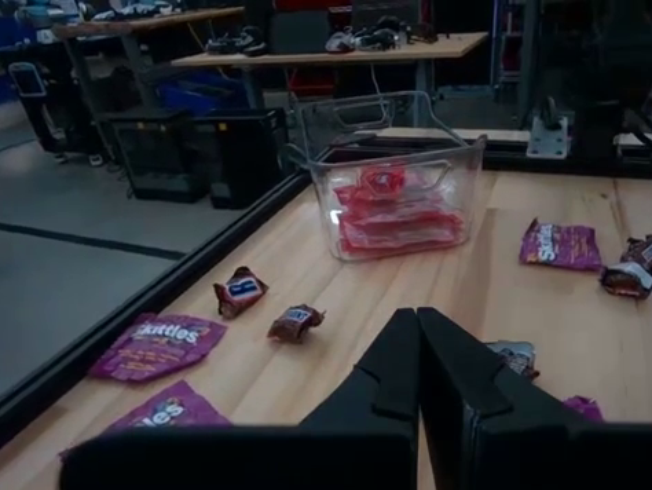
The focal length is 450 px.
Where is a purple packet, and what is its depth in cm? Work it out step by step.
Location: (560, 247)
Opposite edges: (524, 240), (597, 249)
Span in pixels = √((597 − 524)² + (249 − 240)²) = 74 px
True span ≈ 6.6 cm
Depth = focal length × true span ÷ span in pixels = 450 × 6.6 ÷ 74 = 40.1 cm
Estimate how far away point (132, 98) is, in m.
3.312
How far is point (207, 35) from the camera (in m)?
3.330
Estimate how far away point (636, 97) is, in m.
0.515
